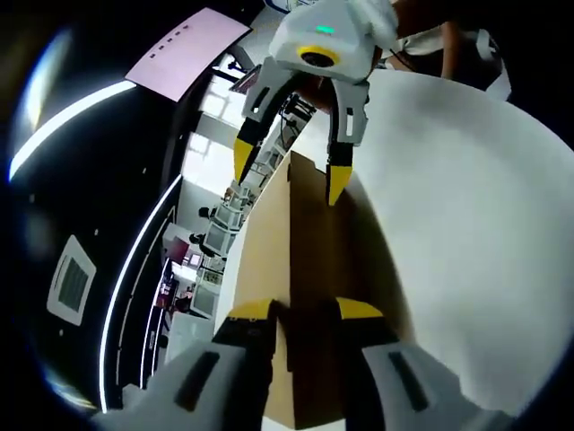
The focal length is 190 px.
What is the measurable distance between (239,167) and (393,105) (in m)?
0.251

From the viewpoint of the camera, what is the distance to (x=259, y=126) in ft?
0.519

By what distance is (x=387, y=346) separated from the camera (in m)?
0.060

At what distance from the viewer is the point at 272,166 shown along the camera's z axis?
255.5cm

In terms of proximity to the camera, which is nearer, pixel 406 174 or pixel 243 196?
pixel 406 174

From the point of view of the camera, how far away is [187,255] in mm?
3189

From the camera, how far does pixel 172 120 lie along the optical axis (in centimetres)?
312.0

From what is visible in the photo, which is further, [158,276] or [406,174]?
[158,276]

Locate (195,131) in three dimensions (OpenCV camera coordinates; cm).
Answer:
(-297.7, -243.3, 435.5)

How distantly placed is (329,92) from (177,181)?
6.169 metres

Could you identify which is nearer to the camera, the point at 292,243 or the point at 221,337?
the point at 221,337

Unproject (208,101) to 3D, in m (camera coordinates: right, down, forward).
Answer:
(-2.443, -3.102, 3.904)

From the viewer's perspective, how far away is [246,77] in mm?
690

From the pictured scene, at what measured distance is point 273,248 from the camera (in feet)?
0.539

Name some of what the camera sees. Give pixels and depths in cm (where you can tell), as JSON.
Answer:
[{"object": "white table", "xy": [466, 233]}, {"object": "shoe box", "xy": [305, 296], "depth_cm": 11.5}]

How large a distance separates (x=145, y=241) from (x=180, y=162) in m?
2.606

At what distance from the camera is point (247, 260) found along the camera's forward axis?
220mm

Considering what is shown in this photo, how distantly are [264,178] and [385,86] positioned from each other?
488.6cm
